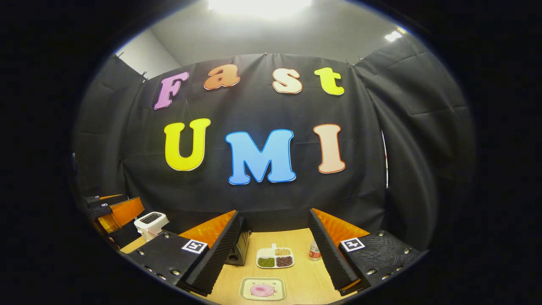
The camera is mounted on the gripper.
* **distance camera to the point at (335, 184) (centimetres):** 68.2
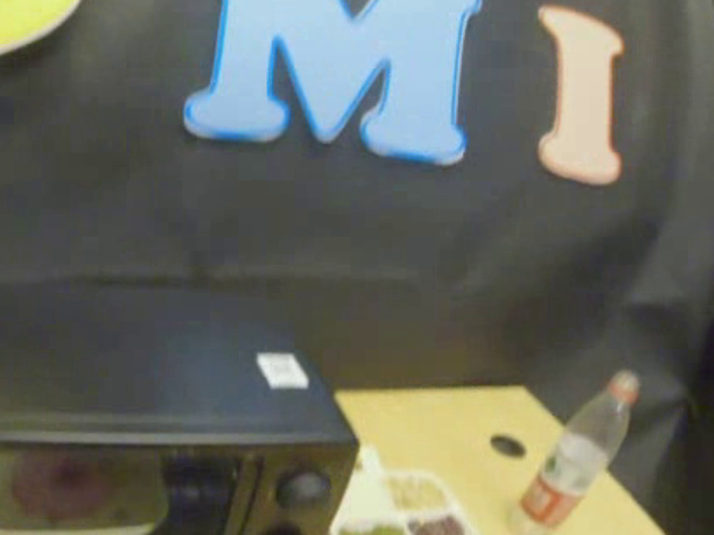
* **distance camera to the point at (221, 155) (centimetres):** 58.9
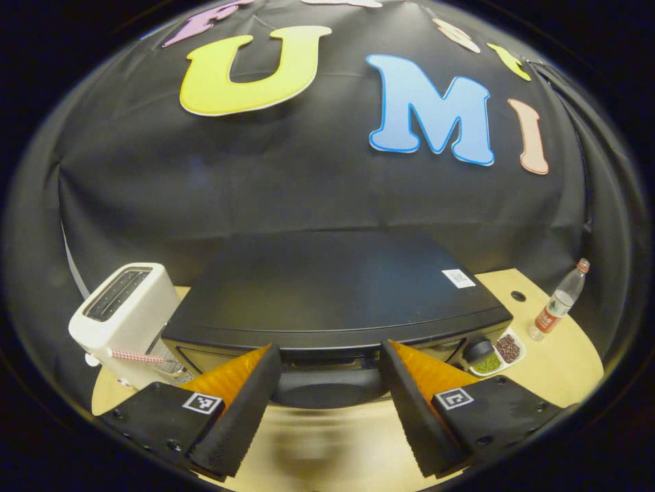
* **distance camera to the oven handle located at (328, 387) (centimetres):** 12.1
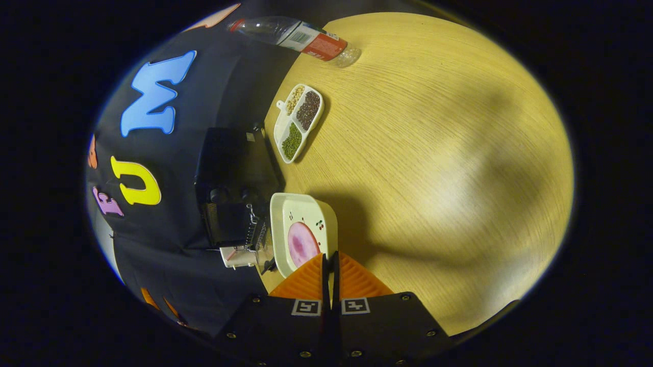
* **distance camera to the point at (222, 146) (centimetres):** 31.2
